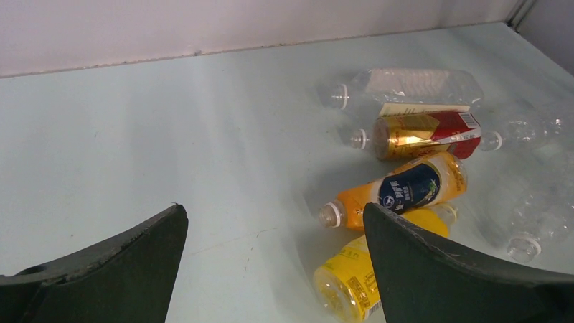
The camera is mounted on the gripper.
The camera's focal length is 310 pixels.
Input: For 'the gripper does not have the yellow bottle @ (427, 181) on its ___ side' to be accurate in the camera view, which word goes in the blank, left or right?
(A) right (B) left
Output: B
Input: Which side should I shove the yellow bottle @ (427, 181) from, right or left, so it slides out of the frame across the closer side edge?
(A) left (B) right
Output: A
